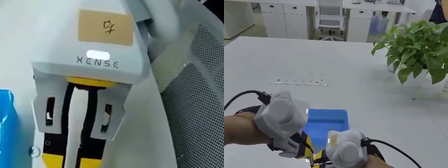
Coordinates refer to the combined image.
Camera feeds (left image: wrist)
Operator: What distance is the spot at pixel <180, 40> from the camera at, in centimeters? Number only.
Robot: 33.1
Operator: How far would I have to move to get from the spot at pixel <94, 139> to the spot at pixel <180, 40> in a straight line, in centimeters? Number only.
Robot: 27.8
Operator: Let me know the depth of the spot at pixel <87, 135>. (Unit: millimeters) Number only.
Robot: 153
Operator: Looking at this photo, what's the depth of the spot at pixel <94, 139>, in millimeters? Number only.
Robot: 154
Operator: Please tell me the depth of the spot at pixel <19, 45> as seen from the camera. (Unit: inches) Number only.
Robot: 12.2
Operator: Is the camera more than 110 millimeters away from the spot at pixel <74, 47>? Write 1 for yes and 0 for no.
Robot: 0
